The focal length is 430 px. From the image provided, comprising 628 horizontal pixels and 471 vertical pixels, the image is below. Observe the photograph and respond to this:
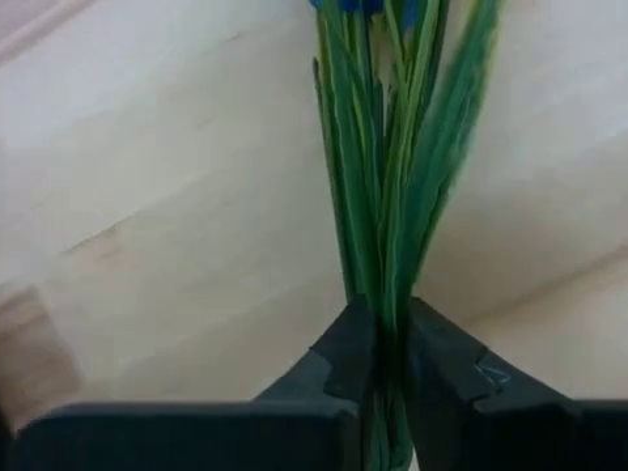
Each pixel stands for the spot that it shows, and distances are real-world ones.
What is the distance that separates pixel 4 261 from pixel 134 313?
0.050 metres

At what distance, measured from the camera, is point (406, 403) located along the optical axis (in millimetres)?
89

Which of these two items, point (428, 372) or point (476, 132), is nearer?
point (428, 372)

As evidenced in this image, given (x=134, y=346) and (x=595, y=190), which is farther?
(x=134, y=346)

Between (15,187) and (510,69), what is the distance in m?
0.165

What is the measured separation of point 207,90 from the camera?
13.6cm

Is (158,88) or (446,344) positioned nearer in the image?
(446,344)

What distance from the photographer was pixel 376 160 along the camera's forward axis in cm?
11.1

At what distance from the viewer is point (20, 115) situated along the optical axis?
0.148 metres

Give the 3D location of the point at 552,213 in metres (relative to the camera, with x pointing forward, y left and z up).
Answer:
(0.120, -0.071, 0.006)

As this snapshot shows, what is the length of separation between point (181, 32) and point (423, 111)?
0.081 m

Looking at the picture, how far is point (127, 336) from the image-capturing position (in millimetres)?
148

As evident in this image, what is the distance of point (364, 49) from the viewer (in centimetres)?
11.2

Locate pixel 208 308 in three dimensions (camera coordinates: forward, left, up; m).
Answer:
(0.142, 0.034, -0.024)

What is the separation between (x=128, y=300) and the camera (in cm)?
14.7

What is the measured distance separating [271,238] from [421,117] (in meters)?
0.059

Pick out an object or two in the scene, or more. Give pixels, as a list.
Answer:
- blossoms [353,4]

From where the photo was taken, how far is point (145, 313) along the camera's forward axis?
14.6 cm
